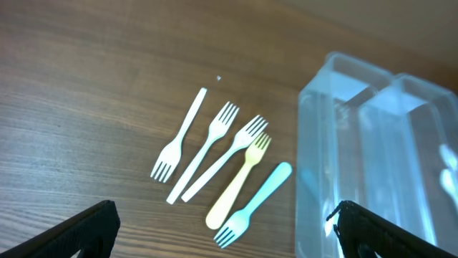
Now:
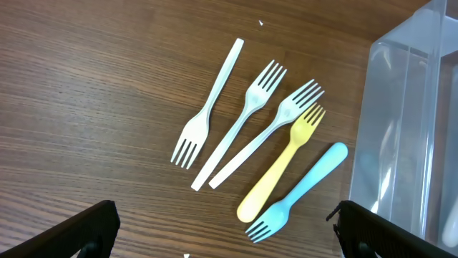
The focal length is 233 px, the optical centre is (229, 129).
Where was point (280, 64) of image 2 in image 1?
[233, 105]
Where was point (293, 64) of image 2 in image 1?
[244, 106]
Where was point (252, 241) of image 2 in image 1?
[219, 246]
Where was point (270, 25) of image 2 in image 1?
[226, 79]
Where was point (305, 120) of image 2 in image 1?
[256, 146]
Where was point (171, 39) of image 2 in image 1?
[151, 88]
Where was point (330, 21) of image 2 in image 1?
[268, 78]
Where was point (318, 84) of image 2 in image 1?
[263, 118]
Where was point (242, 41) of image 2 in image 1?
[205, 90]
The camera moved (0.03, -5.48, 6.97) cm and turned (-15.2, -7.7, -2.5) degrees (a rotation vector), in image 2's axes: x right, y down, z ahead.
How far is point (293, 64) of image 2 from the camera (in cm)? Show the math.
In image 1: (244, 106)
Lens distortion: small
With the camera's turn undone = (244, 106) rotated by (15.2, 7.7, 2.5) degrees = (281, 41)
Shift in y = 41 - 64 = -23 px
Pixels from centre = 41 - 129 = -88 px
Depth = (focal length · move down - pixels from centre · move ahead) / shift = (233 · (-5.48) - (-88) · 6.97) / (-23) = (-1276.84 - (-613.36)) / (-23) = -663.48 / (-23) = 28.8 cm
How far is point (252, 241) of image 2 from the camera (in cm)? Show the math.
In image 1: (219, 246)
Lens distortion: small
With the camera's turn undone = (219, 246) rotated by (15.2, 7.7, 2.5) degrees = (247, 177)
Shift in y = 177 - 241 = -64 px
Pixels from centre = 177 - 129 = 48 px
Depth = (focal length · move down - pixels from centre · move ahead) / shift = (233 · (-5.48) - 48 · 6.97) / (-64) = (-1276.84 - 334.56) / (-64) = -1611.4 / (-64) = 25.2 cm
